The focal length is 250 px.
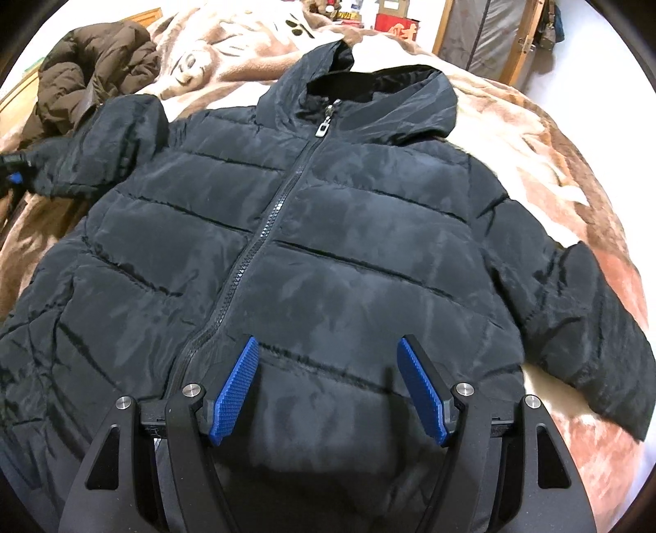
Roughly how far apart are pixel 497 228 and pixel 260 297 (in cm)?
22.3

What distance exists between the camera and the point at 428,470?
0.349 feet

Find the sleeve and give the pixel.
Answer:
[111, 144]

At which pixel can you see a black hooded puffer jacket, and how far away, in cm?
(312, 246), 19.1 cm

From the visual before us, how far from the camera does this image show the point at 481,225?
20.7cm

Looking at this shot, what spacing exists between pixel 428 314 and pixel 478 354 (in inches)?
1.98

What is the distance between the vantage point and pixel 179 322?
0.150 meters

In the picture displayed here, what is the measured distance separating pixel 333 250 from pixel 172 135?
0.862 ft

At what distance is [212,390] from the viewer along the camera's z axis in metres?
0.074

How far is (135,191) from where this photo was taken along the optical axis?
0.203 m

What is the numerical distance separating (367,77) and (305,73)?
0.104 m

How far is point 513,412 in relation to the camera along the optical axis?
6.2 cm

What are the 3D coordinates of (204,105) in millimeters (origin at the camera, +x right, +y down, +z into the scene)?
(-231, -320, 355)

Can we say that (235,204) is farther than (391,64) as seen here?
No

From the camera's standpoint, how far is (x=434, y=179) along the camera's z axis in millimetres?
225

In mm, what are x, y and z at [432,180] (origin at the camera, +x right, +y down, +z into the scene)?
(106, -94, 224)

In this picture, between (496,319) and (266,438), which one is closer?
(266,438)

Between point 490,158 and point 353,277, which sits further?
point 490,158

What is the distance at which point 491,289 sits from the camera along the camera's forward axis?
178 mm
